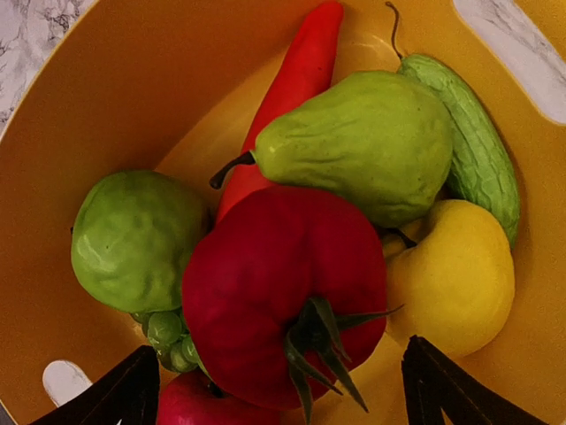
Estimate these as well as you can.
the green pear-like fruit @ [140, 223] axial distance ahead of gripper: 4.9 centimeters
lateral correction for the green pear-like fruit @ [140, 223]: left
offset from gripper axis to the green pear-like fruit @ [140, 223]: left: 6.1 centimeters; up: 2.7 centimeters
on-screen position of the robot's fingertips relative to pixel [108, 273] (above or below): below
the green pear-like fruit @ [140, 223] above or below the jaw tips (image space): above
